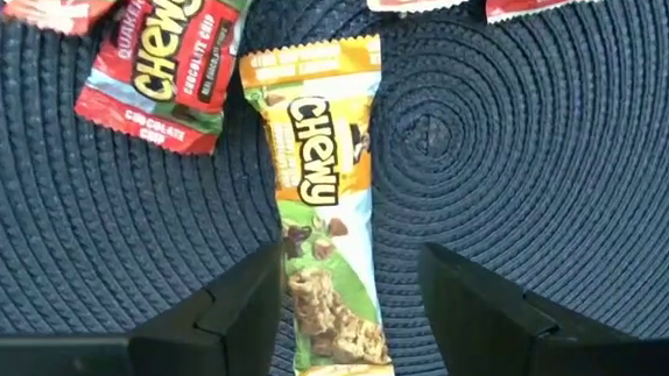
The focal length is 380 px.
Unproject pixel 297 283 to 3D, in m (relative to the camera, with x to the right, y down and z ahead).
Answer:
(-0.013, 0.034, 0.133)

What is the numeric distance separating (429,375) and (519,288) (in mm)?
123

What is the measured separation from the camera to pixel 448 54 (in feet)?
0.442

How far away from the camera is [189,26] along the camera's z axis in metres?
0.105

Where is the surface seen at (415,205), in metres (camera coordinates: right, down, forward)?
(0.032, 0.007, 0.150)

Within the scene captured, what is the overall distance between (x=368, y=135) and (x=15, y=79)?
112 mm

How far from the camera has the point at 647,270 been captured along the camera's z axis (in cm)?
18.3

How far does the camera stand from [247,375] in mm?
71

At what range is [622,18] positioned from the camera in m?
0.144

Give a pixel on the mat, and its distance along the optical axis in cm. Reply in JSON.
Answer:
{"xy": [555, 157], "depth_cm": 15.6}

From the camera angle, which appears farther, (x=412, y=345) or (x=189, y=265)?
(x=412, y=345)

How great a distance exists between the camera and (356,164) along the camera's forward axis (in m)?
0.126

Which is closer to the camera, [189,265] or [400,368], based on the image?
[189,265]

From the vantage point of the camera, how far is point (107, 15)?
0.331 ft

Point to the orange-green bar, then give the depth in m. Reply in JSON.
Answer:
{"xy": [319, 221], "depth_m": 0.129}

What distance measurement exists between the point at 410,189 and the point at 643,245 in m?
0.121

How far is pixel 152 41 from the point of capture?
4.12 inches

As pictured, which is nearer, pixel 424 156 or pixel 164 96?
pixel 164 96

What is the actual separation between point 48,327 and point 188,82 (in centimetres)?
11.0
